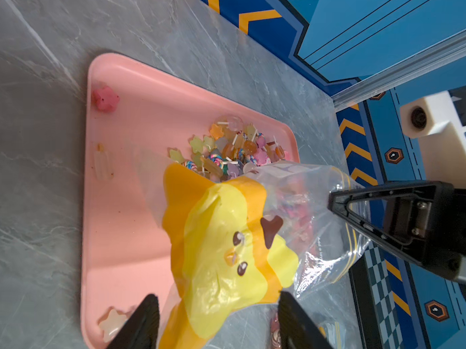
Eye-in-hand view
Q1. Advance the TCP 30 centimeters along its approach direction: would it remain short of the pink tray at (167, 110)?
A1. No.

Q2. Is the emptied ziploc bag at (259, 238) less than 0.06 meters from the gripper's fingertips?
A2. Yes.

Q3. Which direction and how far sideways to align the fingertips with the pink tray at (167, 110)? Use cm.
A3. left by 6.4

